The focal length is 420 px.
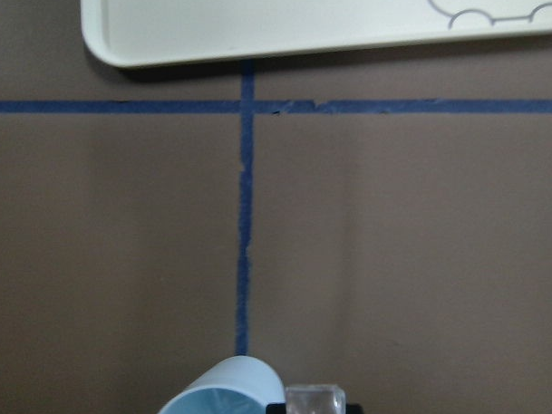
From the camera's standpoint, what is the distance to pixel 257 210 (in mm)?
300

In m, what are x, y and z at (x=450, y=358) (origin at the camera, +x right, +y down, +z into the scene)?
(0.119, 0.103, 0.285)

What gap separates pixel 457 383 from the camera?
0.28 metres

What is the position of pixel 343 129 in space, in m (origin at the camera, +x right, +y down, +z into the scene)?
(0.048, -0.055, 0.296)

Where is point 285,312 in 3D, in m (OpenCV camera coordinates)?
(0.007, 0.074, 0.296)

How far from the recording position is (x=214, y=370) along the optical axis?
0.26 metres

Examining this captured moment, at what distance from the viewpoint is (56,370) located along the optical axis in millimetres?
310

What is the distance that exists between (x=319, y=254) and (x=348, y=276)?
0.03 metres

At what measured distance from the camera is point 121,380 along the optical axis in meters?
0.30

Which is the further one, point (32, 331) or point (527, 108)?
point (32, 331)

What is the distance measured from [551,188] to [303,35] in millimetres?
201

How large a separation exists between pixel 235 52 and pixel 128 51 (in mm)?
82

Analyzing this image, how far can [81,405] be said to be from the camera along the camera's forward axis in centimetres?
30.7

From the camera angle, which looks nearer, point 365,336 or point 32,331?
point 365,336

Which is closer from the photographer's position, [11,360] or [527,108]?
[527,108]

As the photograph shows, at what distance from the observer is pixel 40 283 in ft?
1.03

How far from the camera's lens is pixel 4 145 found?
0.32m

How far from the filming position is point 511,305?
0.926 feet

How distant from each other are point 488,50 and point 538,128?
64mm

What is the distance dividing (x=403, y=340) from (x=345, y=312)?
0.142ft

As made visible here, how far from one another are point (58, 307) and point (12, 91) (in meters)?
0.17
